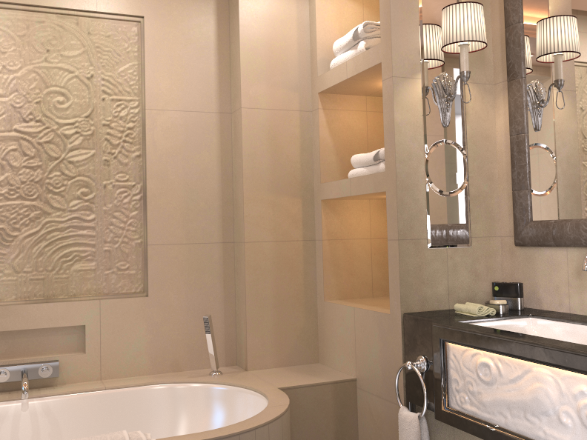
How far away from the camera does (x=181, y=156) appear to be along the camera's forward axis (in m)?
3.15

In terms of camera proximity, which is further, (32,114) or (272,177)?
(272,177)

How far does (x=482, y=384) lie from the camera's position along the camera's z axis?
6.81ft

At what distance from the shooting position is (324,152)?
10.5ft

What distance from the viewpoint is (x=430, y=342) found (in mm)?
2363

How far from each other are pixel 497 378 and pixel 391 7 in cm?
145

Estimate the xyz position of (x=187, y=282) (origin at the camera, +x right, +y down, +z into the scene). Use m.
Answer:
(-0.51, 0.30, 3.14)

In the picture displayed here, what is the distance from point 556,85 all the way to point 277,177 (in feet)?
4.36

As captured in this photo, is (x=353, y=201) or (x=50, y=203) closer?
(x=50, y=203)

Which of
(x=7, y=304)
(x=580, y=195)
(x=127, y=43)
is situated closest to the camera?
(x=580, y=195)

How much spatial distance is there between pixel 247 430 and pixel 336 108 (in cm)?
166

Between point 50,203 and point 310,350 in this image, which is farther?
point 310,350

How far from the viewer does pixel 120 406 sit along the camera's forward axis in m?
2.83

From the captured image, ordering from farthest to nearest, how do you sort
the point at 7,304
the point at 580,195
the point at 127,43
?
the point at 127,43
the point at 7,304
the point at 580,195

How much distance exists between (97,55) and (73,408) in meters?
1.57

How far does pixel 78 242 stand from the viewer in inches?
117

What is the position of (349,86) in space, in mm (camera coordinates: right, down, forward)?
(262, -627, 3058)

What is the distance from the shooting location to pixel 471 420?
2094 mm

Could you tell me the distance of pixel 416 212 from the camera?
8.48 feet

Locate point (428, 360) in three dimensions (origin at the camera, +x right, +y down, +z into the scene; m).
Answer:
(0.48, 0.51, 2.38)

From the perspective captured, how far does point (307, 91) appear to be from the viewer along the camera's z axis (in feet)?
10.7

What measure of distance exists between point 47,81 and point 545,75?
83.3 inches

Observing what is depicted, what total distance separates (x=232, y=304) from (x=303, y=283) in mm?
362
